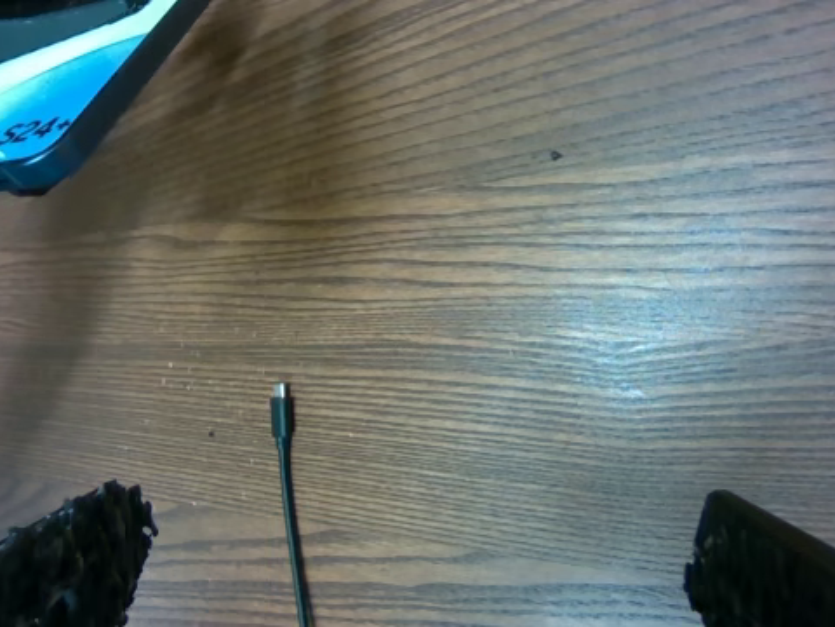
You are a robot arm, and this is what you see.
From the fingertips, how would one move along the gripper's axes to arrive at the phone at [16, 131]? In cm, please. Roughly is fine. Tell me briefly.
Approximately 11 centimetres to the left, 5 centimetres up and 8 centimetres forward.

